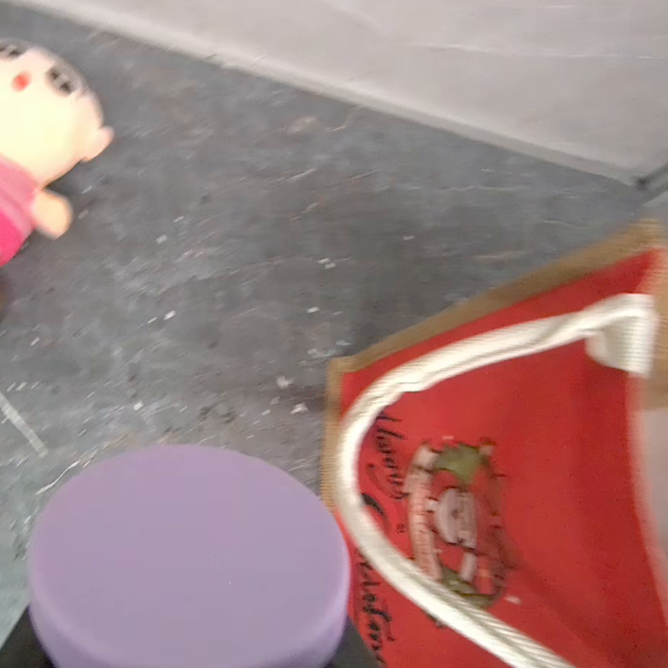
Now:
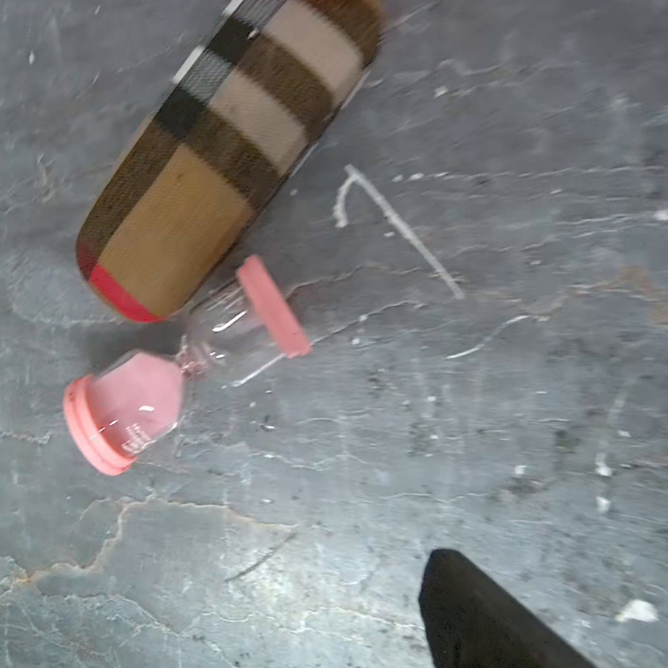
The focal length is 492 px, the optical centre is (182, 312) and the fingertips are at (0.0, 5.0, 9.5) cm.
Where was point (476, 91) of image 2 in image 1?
[52, 342]
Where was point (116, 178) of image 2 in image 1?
out of view
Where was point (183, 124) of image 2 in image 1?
out of view
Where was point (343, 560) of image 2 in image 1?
out of view
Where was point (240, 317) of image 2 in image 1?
out of view
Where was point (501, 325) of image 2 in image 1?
[66, 469]
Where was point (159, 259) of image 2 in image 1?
out of view
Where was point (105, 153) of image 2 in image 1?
out of view
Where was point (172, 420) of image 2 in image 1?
out of view
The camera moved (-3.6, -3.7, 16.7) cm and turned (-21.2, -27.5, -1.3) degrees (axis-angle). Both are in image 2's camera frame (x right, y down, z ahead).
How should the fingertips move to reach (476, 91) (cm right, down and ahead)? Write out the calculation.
Same point in image 1: (52, 342)
Lens distortion: small
Without the rotation = (52, 342) rotated by (21.2, 27.5, 1.3) degrees = (297, 151)
Disparity in x = 297 − 476 = -179 px
Pixels from centre = 297 − 182 = 115 px
Depth = (focal length × move right − pixels from centre × move ahead) ÷ disparity = (492 × (-3.6) − 115 × 16.7) ÷ (-179) = (-1771.2 − 1920.5) ÷ (-179) = -3691.7 ÷ (-179) = 20.6 cm
Right of the camera ≈ 12.3 cm
Down from the camera ≈ -8.7 cm
From the fingertips = (right, down, depth) − fingertips = (12.3, -8.7, 20.6) − (0.0, 5.0, 9.5) = (12.3, -13.7, 11.1) cm
If I closed now, would that point be between the fingertips? no
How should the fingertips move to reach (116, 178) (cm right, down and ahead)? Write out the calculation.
Same point in image 1: out of view, so can't triangulate
Depth ≈ 21.0 cm
Right of the camera ≈ -2.8 cm
Down from the camera ≈ -5.4 cm
From the fingertips = (right, down, depth) − fingertips = (-2.8, -5.4, 21.0) − (0.0, 5.0, 9.5) = (-2.8, -10.4, 11.5) cm
If I closed now, would that point be between the fingertips? no
